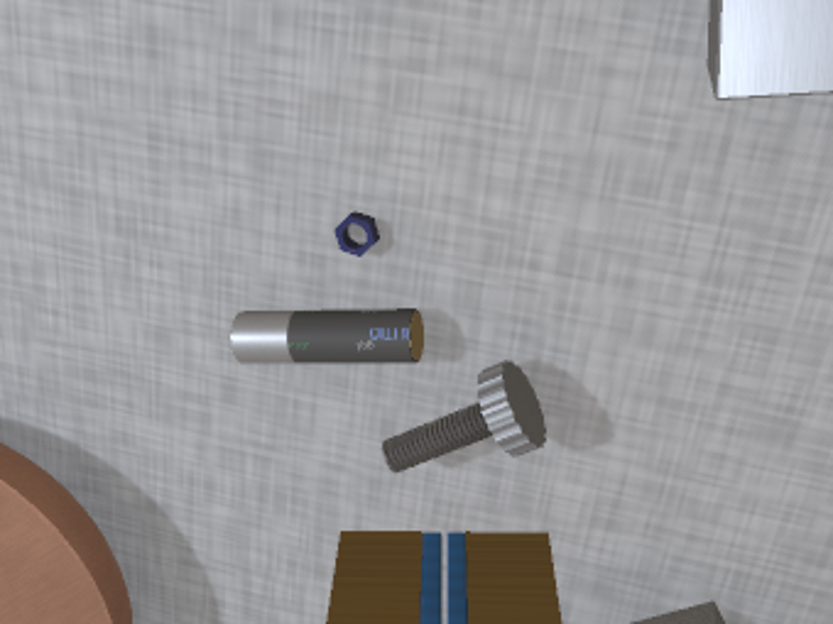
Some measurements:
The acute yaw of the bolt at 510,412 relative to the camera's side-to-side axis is 30°.
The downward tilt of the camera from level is 65°.
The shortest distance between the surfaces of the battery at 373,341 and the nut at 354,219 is 1.4 cm.
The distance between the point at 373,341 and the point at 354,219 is 3.1 cm.
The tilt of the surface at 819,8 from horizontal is 0°.
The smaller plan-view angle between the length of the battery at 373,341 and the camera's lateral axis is 6°.
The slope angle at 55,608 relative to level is 0°.
